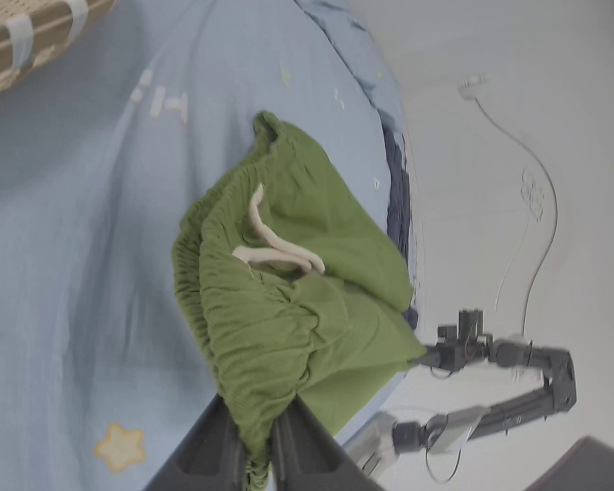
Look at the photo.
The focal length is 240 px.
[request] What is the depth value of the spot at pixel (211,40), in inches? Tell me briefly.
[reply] 7.3 inches from the camera.
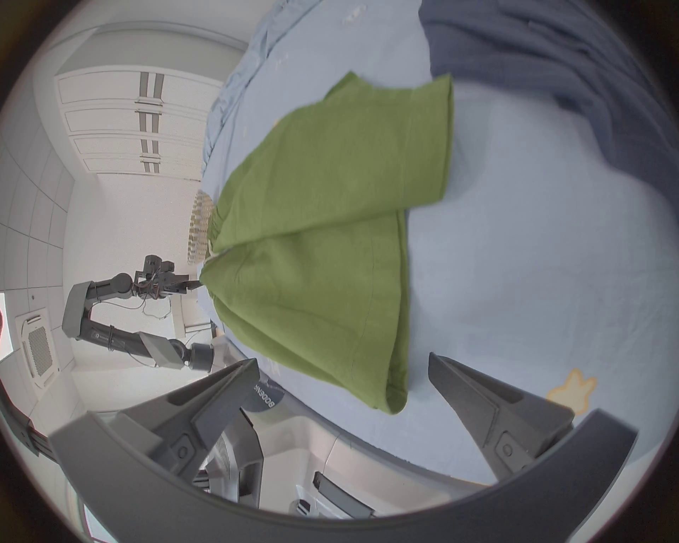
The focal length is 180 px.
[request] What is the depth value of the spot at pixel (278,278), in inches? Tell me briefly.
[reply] 7.6 inches from the camera.
